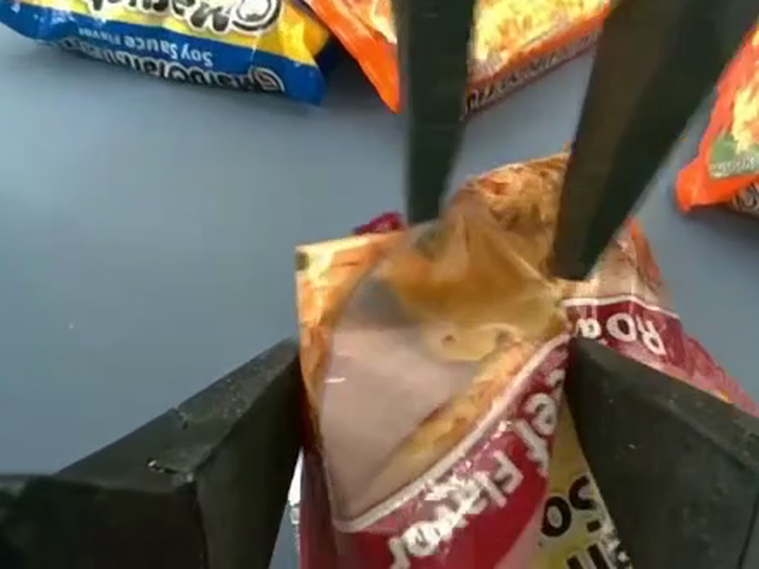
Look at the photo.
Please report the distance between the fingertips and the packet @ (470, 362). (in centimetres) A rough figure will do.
2
